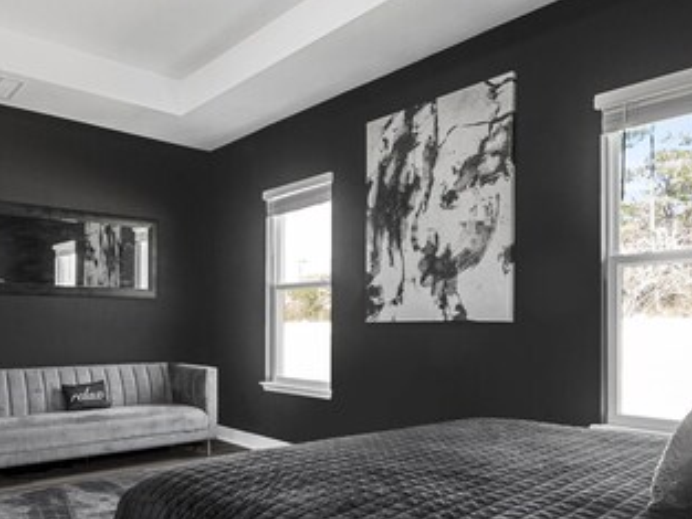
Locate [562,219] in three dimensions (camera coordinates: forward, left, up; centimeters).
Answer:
(349, -114, 19)

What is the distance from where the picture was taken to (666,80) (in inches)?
126

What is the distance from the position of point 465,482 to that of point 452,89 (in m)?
3.06

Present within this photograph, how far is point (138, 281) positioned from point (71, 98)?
165 cm

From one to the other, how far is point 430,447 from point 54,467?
362cm

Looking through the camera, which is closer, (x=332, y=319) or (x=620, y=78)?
(x=620, y=78)

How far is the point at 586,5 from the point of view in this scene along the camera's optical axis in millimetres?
3562

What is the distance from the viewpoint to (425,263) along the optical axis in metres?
4.11

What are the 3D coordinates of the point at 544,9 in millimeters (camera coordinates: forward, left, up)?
(3741, -1076, 1344)

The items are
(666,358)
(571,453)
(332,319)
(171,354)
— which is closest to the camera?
(571,453)

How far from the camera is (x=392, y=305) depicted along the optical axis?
431 cm

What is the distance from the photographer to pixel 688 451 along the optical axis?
1.27 meters

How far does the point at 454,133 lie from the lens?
409cm

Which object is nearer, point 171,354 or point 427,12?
point 427,12

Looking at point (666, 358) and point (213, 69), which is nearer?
point (666, 358)

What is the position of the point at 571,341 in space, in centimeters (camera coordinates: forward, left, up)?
(337, -118, -45)

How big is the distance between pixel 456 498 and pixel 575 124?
8.48ft

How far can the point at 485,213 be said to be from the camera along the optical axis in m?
3.82

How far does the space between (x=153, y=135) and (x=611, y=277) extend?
4221 mm

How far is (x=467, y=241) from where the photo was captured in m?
3.90

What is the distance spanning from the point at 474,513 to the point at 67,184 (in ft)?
16.2

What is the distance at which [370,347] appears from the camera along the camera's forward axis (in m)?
4.49

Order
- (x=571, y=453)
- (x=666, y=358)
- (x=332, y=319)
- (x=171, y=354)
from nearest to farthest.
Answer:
(x=571, y=453), (x=666, y=358), (x=332, y=319), (x=171, y=354)
